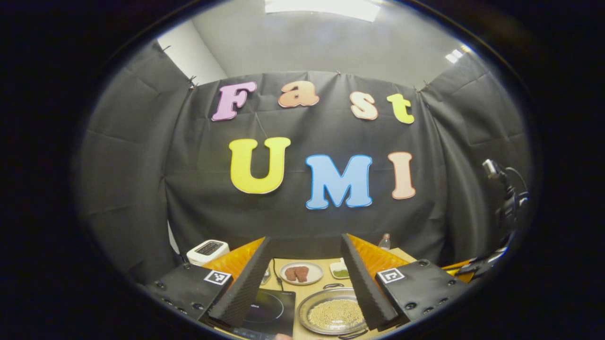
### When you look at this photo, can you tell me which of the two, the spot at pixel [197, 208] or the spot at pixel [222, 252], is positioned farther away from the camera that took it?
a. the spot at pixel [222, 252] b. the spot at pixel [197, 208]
b

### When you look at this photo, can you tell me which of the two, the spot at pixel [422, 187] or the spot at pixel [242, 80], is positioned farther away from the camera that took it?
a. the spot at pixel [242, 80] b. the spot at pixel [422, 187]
a

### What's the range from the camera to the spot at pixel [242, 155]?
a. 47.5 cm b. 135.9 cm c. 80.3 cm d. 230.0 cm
c

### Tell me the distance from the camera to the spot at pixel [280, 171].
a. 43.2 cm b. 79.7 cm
b

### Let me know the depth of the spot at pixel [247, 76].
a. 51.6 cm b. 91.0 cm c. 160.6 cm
b

